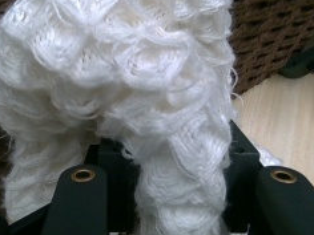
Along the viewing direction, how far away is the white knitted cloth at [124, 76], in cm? Around 6.5 centimetres.
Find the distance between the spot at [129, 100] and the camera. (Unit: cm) It's 6.9 centimetres away.
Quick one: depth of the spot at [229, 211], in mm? The spot at [229, 211] sits about 80 millimetres away.
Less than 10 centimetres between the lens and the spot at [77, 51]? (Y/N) Y
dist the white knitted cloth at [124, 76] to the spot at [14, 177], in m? About 0.055 metres, straight-line.
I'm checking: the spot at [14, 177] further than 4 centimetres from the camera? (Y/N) Y
